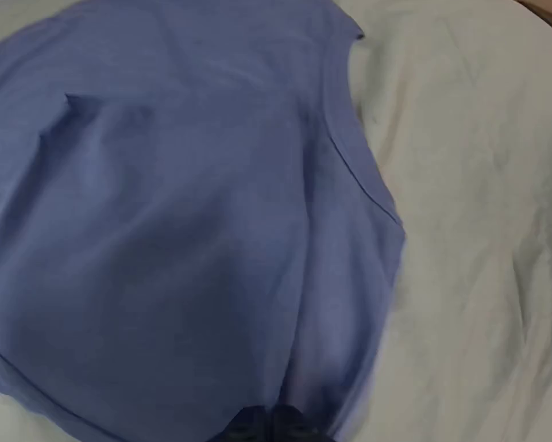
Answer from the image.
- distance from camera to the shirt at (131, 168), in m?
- 0.164 m.
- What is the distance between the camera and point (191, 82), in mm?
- 203 mm.
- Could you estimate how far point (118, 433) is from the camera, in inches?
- 4.0 in.
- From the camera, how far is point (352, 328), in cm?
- 12.3 cm.
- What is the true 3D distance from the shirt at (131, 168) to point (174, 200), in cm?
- 3.6 cm.
